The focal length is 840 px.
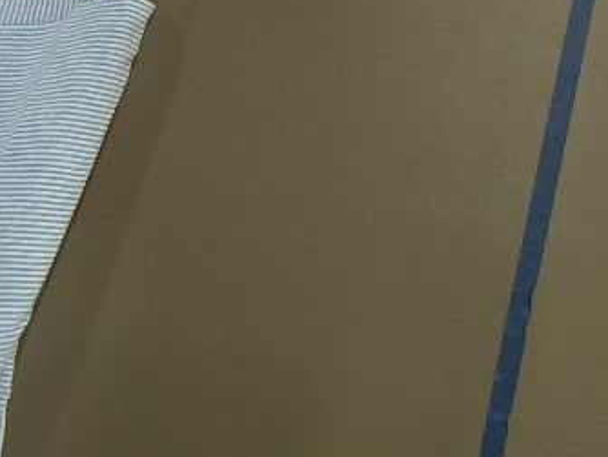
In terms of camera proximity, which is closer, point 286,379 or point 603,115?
point 286,379

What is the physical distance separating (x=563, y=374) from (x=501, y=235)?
0.213 feet

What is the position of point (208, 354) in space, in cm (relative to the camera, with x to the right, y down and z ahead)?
(-4.1, 5.4, 36.2)

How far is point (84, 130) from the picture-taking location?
371mm

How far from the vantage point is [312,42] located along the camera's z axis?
394 mm

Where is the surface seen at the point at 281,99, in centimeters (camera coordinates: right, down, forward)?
(-1.0, -5.9, 38.8)

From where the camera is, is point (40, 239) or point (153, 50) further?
point (153, 50)

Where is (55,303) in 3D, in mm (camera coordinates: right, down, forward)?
(-110, 33, 370)

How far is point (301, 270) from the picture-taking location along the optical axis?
0.369m

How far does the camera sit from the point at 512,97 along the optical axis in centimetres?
38.5

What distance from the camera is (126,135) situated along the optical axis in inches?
15.25

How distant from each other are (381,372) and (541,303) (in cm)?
7.6

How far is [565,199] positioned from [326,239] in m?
0.107

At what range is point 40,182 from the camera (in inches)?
14.49

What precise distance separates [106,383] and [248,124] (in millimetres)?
131

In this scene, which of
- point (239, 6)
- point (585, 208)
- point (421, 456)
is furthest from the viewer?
point (239, 6)

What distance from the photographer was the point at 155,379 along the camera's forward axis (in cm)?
36.0

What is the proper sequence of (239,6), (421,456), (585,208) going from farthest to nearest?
(239,6)
(585,208)
(421,456)

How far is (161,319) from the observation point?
367 mm

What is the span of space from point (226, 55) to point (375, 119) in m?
0.076

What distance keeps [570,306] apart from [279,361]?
12.8 cm

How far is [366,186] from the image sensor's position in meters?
0.377

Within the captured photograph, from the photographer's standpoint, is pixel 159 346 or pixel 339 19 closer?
pixel 159 346
